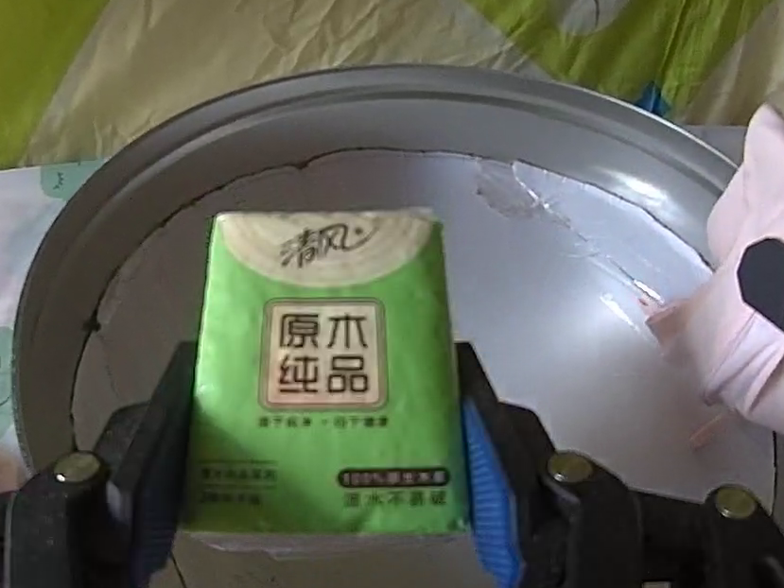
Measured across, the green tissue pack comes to 4.7 cm.
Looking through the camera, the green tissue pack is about 9.5 cm away.
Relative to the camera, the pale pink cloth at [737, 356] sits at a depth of 12.8 cm.
